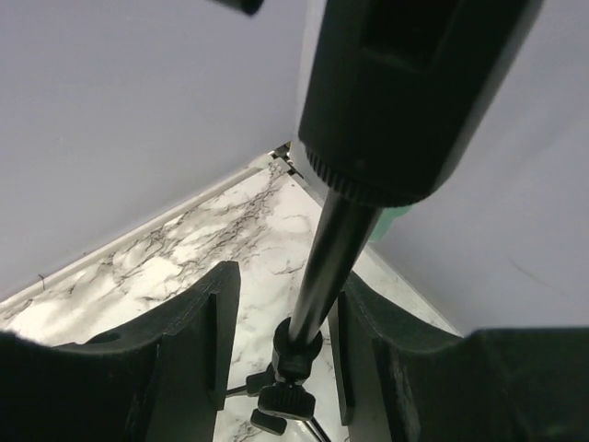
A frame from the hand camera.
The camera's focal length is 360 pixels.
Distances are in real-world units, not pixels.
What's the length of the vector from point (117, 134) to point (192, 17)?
9.7 cm
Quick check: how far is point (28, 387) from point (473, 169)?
27.4 cm
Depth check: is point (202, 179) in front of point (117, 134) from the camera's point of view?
nope
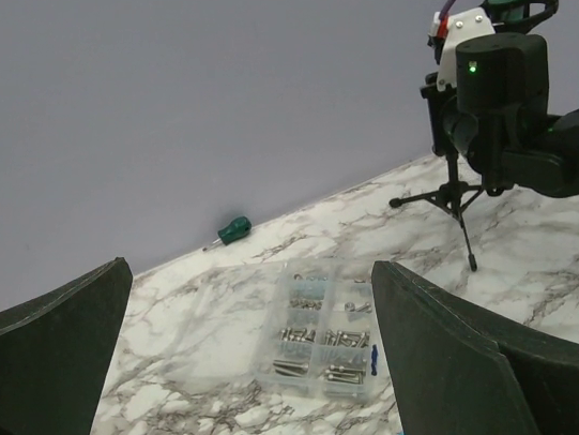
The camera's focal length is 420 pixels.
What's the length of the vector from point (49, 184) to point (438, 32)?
55.6 cm
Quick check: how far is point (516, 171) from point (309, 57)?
39.2 cm
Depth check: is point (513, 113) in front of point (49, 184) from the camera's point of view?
yep
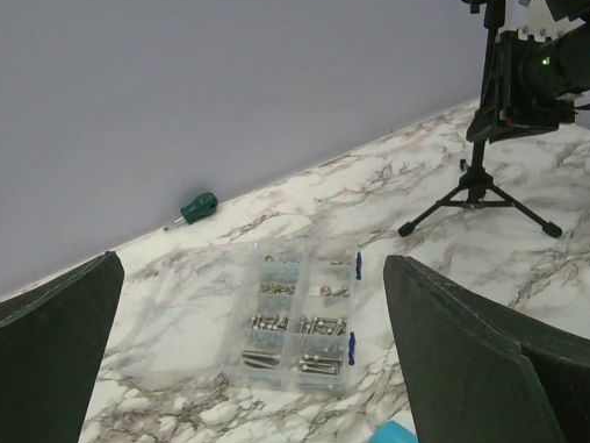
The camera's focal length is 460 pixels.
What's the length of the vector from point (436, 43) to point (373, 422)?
63.8 cm
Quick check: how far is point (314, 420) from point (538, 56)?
41.3 cm
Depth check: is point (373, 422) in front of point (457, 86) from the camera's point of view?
yep
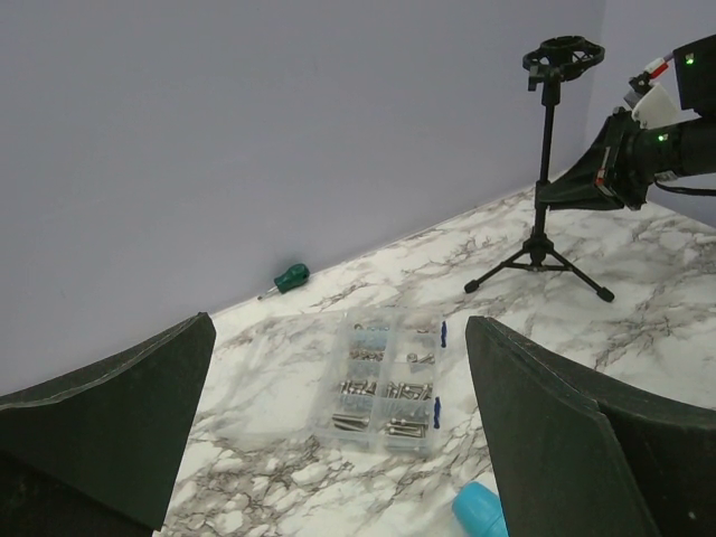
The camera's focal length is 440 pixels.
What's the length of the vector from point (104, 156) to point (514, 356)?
59.9 cm
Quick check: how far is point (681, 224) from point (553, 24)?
39.6 cm
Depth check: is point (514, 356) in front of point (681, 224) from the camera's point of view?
yep
